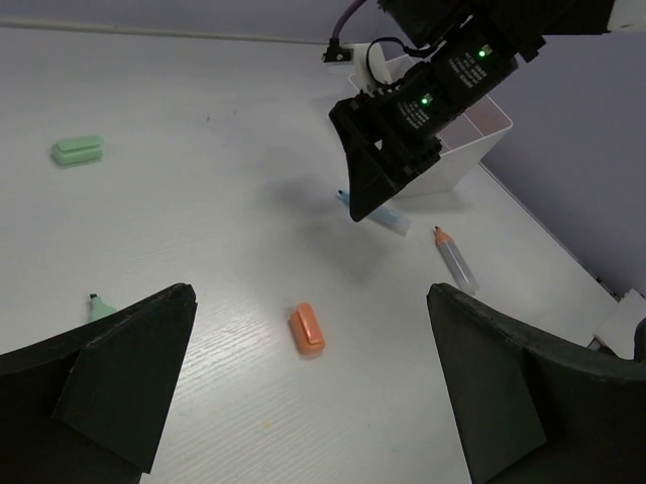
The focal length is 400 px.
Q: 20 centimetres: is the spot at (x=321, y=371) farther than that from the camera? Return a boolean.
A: true
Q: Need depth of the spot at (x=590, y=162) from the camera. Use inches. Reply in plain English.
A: Along the camera's viewing axis, the spot at (x=590, y=162) is 25.4 inches out.
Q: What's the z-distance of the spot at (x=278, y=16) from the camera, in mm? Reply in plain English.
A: The spot at (x=278, y=16) has a depth from the camera of 721 millimetres.
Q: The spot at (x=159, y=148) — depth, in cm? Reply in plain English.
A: From where the picture was taken, the spot at (x=159, y=148) is about 44.4 centimetres away.
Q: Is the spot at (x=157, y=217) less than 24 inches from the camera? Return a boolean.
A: true
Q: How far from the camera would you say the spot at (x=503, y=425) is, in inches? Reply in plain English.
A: Relative to the camera, the spot at (x=503, y=425) sits at a depth of 3.5 inches.
